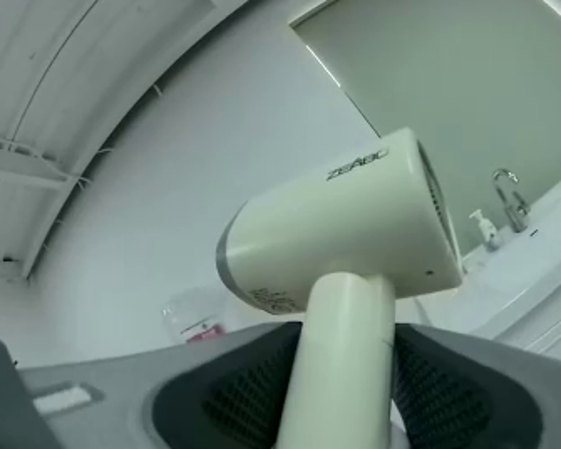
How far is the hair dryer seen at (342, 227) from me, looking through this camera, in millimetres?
roughly 89 mm
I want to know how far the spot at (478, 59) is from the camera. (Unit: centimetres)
roughly 87.8 cm
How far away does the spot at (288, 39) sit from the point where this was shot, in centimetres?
roughly 125.4 cm
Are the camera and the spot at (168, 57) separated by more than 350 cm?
no
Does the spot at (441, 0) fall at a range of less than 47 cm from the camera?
no
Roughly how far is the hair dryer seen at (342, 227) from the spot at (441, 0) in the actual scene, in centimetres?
roughly 179.6 cm
